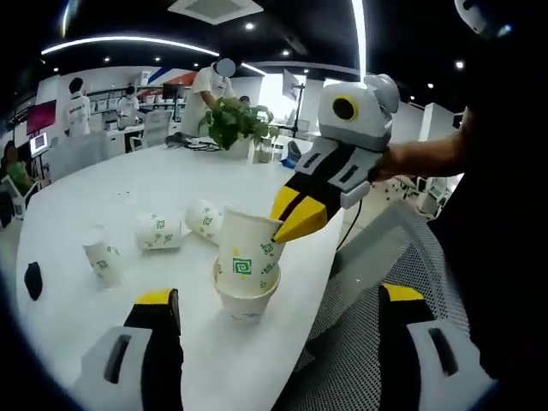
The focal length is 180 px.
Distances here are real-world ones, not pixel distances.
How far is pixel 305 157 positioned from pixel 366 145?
0.068 m

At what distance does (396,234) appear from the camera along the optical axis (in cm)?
25.9

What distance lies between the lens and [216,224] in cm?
30.5

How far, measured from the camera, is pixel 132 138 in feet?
5.631

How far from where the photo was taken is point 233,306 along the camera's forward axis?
6.62 inches

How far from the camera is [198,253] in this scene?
301 mm

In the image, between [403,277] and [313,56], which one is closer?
[403,277]

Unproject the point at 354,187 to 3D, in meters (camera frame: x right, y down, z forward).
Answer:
(0.067, -0.014, 0.147)

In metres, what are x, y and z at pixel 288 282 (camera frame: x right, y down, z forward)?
(0.019, 0.130, 0.280)

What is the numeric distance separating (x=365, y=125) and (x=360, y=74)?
5003 mm

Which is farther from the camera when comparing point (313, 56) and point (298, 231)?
point (313, 56)

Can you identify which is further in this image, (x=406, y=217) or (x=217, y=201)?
(x=217, y=201)

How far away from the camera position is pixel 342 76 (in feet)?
13.979

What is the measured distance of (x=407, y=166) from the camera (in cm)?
20.9

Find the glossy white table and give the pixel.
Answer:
(103,188)

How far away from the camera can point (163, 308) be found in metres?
0.063

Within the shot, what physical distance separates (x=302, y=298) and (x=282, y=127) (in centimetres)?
222.5

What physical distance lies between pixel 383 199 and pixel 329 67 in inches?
151.92
